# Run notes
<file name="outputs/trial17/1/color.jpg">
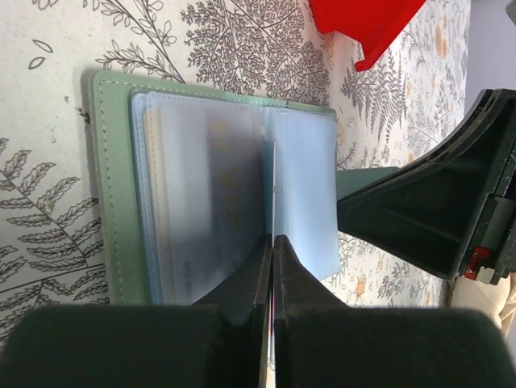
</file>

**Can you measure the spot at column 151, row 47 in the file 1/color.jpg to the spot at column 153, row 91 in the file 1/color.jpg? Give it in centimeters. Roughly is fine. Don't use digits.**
Two centimetres.

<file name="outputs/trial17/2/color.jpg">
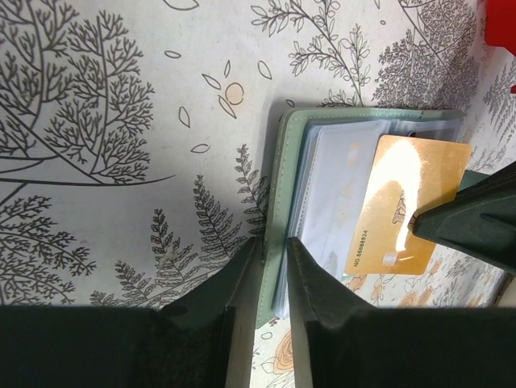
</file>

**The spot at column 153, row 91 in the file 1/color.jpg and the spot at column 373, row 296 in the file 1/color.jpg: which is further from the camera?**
The spot at column 373, row 296 in the file 1/color.jpg.

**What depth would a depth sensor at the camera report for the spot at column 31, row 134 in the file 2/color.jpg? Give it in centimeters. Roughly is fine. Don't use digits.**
Nine centimetres.

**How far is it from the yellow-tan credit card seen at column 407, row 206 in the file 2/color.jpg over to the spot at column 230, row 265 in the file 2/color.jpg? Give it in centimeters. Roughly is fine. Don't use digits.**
Twelve centimetres.

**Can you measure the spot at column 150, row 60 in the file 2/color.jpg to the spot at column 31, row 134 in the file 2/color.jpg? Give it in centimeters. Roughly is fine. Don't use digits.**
Four centimetres.

